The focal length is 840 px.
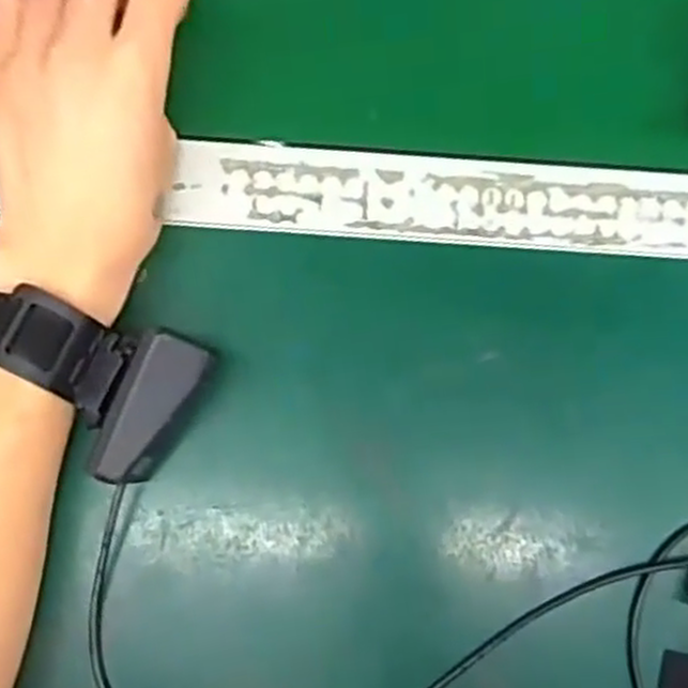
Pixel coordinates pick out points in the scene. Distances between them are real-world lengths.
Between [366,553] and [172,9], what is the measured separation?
0.246 m

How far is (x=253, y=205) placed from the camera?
41.0cm

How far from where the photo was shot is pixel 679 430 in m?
0.465

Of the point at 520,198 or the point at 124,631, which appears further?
the point at 520,198

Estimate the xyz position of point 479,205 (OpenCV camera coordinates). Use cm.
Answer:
(6.5, -6.5, 41.0)

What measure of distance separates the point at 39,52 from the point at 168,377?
135 millimetres

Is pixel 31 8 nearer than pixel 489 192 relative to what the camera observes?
Yes

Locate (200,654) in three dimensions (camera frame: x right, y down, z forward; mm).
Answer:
(-66, 142, 372)

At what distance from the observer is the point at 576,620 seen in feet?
1.239

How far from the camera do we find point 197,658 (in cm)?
37.1

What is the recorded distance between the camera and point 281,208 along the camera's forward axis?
41.1 cm

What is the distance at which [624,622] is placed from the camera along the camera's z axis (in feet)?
1.222

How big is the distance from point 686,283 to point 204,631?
0.311 m

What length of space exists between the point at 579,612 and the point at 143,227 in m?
0.262

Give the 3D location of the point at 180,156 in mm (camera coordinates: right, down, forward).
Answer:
(-77, -87, 414)

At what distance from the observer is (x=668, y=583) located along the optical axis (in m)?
0.373

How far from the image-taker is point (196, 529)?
382mm

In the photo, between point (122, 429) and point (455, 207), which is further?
point (455, 207)

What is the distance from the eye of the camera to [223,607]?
0.375 m

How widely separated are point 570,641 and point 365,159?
9.82 inches

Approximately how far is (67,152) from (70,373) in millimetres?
88
